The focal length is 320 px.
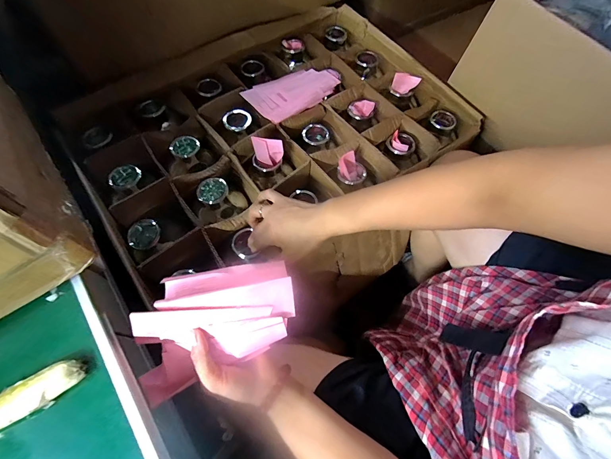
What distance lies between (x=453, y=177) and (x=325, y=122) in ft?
1.249

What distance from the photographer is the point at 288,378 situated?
354 millimetres

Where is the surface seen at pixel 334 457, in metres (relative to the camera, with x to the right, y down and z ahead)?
(0.028, 0.221, 0.308)

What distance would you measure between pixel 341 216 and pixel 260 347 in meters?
0.186

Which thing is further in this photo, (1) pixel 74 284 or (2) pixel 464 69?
(2) pixel 464 69

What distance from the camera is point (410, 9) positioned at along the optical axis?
1.036 metres

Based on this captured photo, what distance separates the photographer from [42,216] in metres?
0.245

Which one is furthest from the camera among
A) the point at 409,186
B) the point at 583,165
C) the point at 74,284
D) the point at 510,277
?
the point at 510,277

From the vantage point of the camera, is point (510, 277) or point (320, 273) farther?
point (320, 273)

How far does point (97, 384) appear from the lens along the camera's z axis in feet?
0.898

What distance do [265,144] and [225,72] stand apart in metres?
0.260

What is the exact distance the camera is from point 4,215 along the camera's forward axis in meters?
0.213

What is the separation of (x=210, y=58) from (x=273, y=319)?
59.5 centimetres

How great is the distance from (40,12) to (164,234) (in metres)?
0.410

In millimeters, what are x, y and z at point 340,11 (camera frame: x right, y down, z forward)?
(83, -521, 758)

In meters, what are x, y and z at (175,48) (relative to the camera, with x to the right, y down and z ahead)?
(-0.281, -0.392, 0.686)

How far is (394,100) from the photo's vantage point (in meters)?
0.673

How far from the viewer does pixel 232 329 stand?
1.092 ft

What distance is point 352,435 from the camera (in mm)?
330

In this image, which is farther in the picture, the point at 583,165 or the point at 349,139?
the point at 349,139

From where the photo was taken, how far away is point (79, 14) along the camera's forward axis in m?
0.513

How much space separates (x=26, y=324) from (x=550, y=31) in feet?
2.519

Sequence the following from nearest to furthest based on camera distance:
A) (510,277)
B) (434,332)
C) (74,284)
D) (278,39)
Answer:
1. (74,284)
2. (510,277)
3. (434,332)
4. (278,39)
